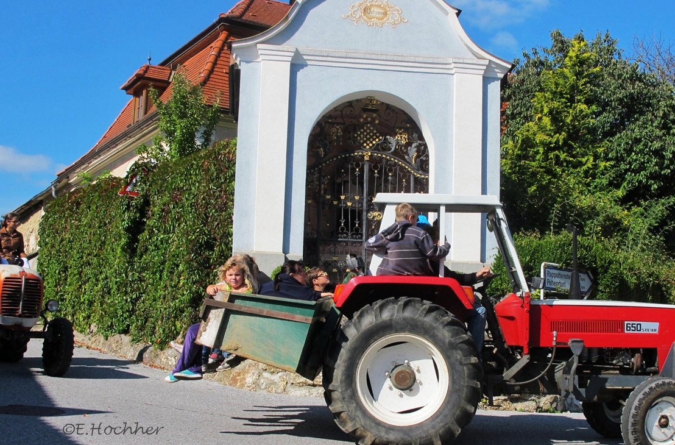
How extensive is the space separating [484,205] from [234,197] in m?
6.13

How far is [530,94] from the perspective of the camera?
933 inches

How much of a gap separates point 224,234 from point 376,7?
4.69m

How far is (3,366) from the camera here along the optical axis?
1025 centimetres

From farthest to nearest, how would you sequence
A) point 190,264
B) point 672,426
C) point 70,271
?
point 70,271 > point 190,264 > point 672,426

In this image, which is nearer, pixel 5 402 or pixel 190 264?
pixel 5 402

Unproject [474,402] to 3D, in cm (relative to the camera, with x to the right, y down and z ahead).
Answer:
(104, 136, 581)

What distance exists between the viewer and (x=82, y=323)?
50.1 feet

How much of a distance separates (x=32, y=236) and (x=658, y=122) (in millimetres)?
23559

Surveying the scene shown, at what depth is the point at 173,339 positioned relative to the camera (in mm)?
11378

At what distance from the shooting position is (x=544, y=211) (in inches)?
606

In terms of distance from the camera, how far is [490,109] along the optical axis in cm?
1314

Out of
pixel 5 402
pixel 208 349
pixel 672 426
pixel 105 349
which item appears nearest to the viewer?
pixel 672 426

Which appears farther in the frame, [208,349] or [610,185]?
[610,185]

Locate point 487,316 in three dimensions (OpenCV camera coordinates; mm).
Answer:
(1265, 793, 6455)

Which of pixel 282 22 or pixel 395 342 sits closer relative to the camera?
pixel 395 342

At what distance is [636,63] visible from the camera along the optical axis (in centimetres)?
2130

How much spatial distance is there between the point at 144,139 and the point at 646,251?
13.6m

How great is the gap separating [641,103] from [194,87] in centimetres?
1153

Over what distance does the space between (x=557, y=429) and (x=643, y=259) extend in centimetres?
642

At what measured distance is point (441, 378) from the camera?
593 cm

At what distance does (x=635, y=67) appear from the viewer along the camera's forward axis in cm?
2091

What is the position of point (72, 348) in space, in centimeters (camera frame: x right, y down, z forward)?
(-323, 153, 943)
